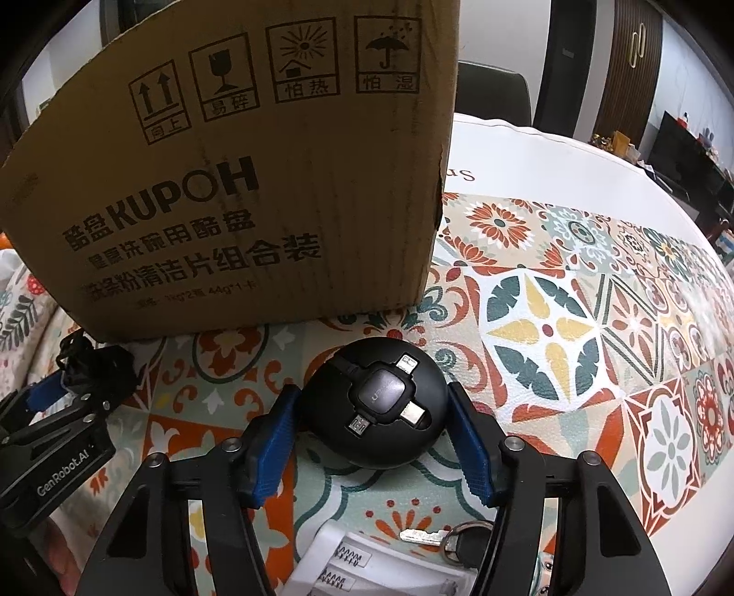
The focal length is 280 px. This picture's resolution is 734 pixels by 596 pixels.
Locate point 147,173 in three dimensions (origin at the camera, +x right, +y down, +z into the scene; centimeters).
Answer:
(-7.1, -4.5, 6.0)

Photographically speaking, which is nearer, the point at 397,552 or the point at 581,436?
the point at 397,552

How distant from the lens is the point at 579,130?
1596 mm

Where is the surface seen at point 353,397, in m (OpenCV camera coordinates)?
(-0.006, 0.029, 0.096)

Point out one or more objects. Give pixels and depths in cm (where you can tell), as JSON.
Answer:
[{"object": "tablecloth", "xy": [574, 321], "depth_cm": 14.2}, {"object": "ring", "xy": [444, 548]}, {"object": "white battery holder", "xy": [367, 564]}]

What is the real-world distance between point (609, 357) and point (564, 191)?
0.688 ft

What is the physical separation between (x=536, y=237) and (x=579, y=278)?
1.86 inches

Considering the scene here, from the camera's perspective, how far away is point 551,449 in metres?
0.102

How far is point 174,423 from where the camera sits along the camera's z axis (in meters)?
0.112

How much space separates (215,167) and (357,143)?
0.043 m

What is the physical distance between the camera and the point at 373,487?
0.327 ft

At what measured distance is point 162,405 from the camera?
0.384 ft

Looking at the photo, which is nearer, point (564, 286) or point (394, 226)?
point (394, 226)

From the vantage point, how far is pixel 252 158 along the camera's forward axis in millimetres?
68

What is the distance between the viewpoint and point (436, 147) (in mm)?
73

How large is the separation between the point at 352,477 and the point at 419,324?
0.268ft

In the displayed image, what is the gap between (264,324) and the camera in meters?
0.145

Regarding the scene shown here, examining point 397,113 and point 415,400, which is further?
point 415,400
